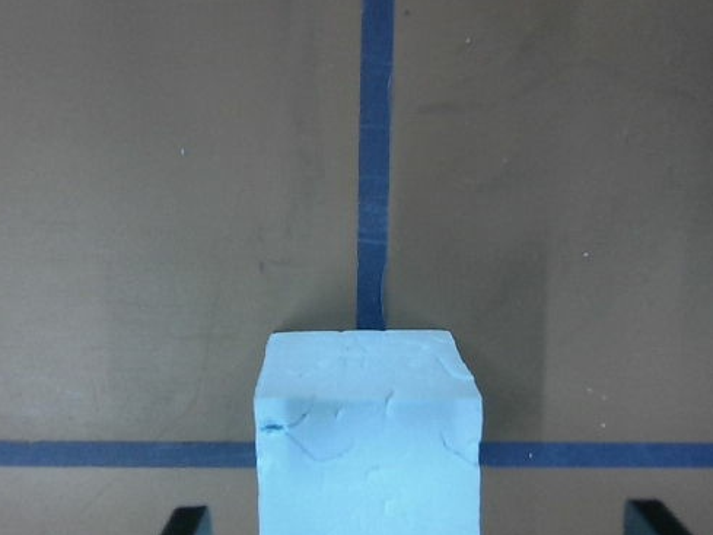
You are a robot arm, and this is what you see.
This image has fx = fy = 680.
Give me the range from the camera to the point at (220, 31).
210 millimetres.
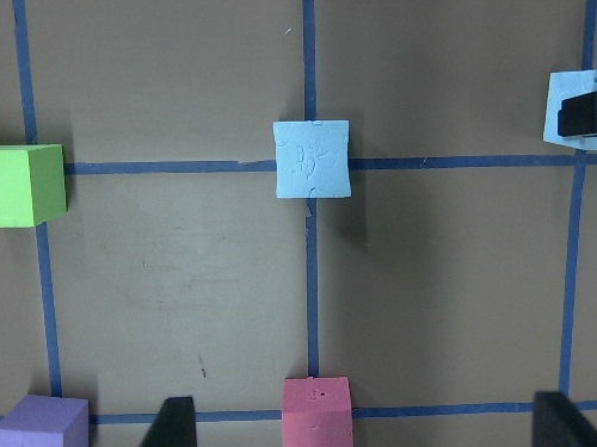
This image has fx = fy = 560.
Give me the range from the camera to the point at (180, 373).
547 millimetres.
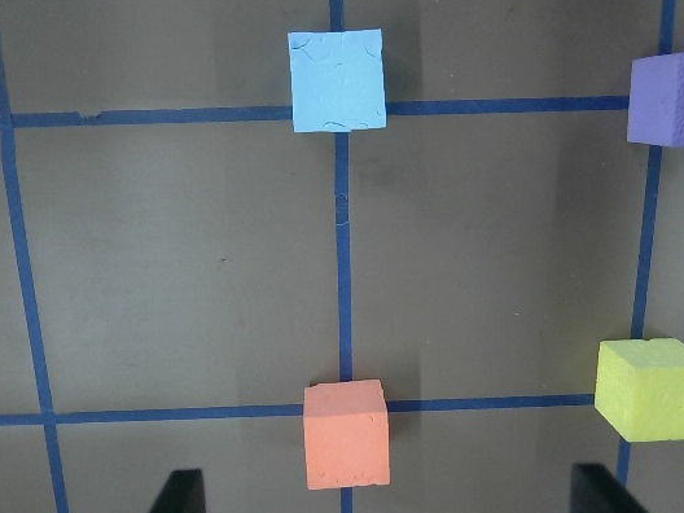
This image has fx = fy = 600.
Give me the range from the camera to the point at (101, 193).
446 millimetres.
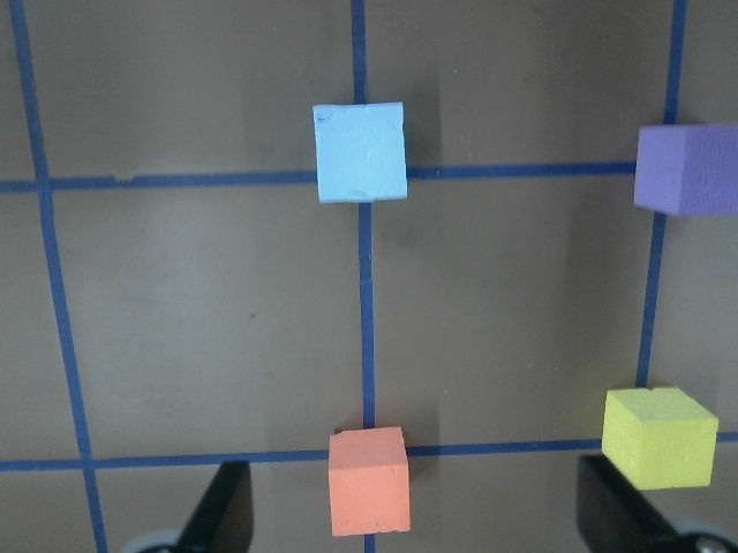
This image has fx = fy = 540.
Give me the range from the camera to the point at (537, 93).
401 millimetres.
